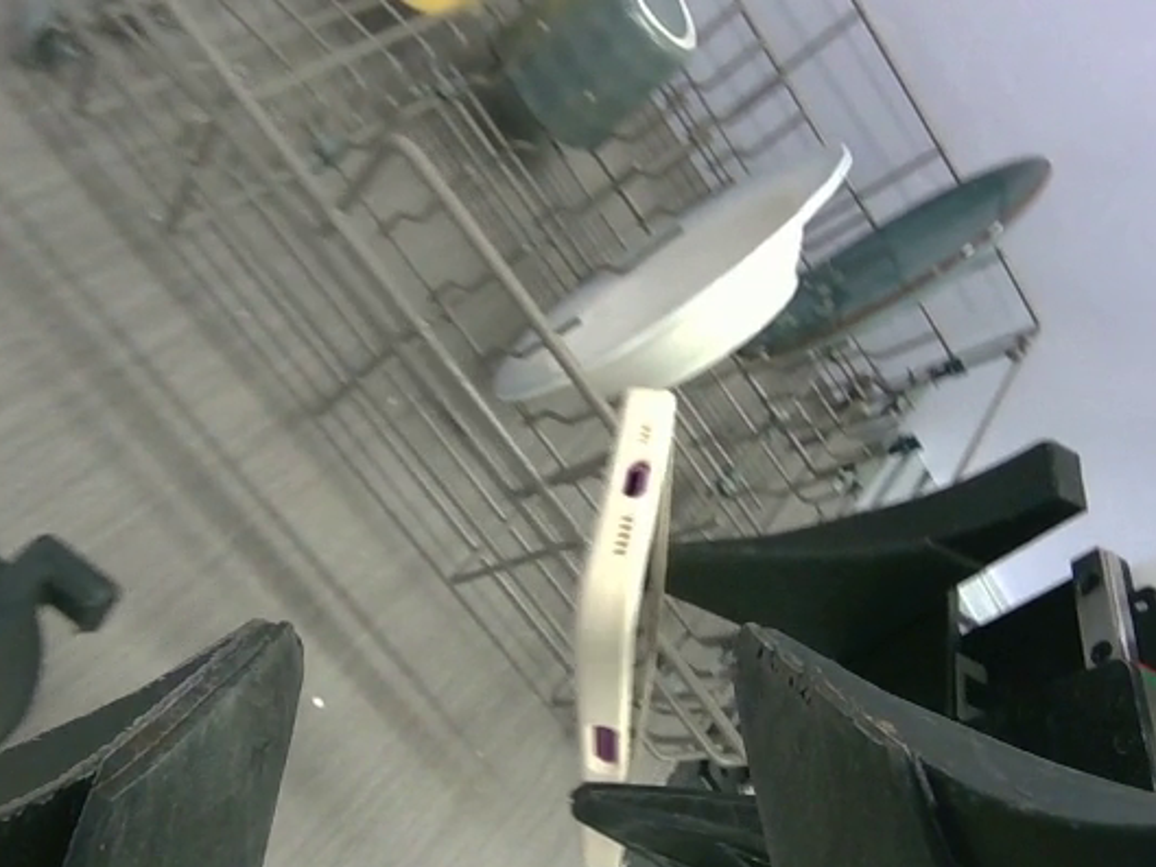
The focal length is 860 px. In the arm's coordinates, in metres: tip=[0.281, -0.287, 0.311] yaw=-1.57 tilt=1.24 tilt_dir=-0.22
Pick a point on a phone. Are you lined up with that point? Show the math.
Phone: at (621, 577)
Spot straight below the gripper: (158, 732)
Offset right in the image ≈ 0.025 m
Offset up in the image ≈ 0.014 m
Image right, in the arm's axes = (cos(yaw), sin(yaw)) = (cos(-1.57), sin(-1.57)) = (0.001, -1.000)
Image up, in the arm's axes = (-sin(yaw), cos(yaw)) = (1.000, 0.001)
Move = offset right * image right + offset up * image up = 0.025 * (0.001, -1.000) + 0.014 * (1.000, 0.001) = (0.014, -0.025) m
New position = tip + move = (0.281, -0.287) + (0.014, -0.025) = (0.295, -0.312) m
Distance to move = sqrt(0.014^2 + (-0.025)^2) = 0.029 m
Lined up (within 0.02 m)? 0.029 >= 0.02, so no
